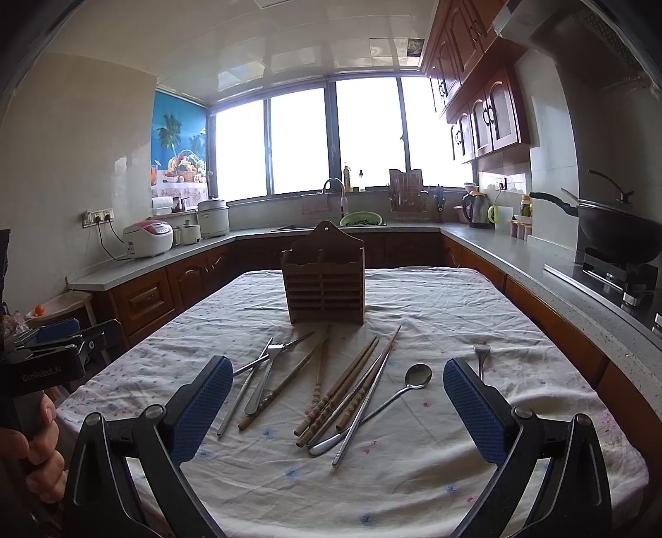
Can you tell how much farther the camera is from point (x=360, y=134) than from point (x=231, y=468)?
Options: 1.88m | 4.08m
1.88m
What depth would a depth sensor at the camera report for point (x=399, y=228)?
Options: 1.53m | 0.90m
1.53m
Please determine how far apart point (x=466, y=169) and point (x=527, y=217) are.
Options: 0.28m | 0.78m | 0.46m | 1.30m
1.30m
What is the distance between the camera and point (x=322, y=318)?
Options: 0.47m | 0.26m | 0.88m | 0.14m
0.47m
